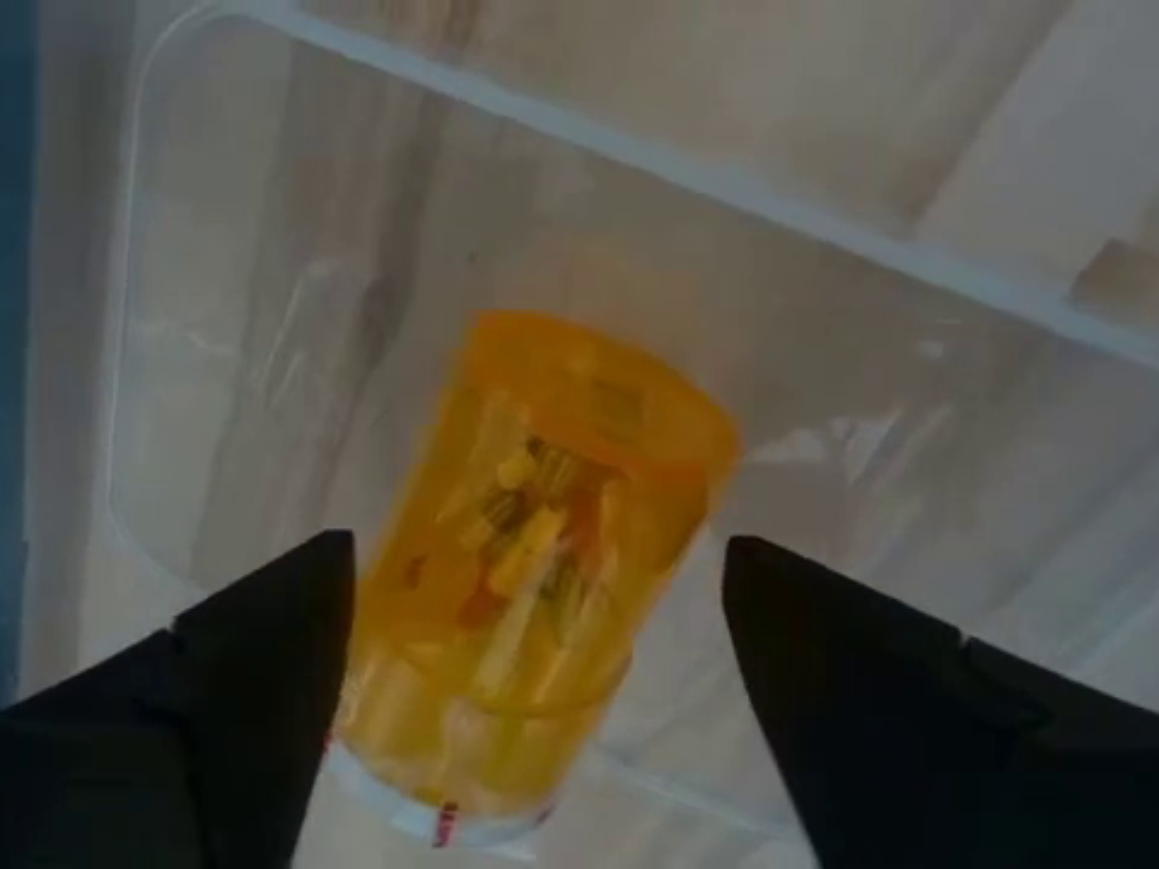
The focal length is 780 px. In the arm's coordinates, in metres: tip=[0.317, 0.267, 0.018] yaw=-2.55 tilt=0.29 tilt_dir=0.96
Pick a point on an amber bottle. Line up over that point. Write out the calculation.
Amber bottle: at (539, 582)
Where the gripper would land: (556, 579)
Offset right in the image ≈ -0.002 m
Offset up in the image ≈ 0.000 m
Image right, in the arm's axes = (cos(yaw), sin(yaw)) = (cos(-2.55), sin(-2.55)) = (-0.830, -0.558)
Image up, in the arm's axes = (-sin(yaw), cos(yaw)) = (0.558, -0.830)
Move = offset right × image right + offset up × image up = -0.002 × (-0.830, -0.558) + 0.000 × (0.558, -0.830) = (0.002, 0.001) m
Target = tip + move = (0.317, 0.267) + (0.002, 0.001) = (0.319, 0.268) m
Length of the move = √(0.002² + 0.001²) = 0.002 m
Lined up before moving (within 0.02 m)? 0.002 < 0.02, so yes
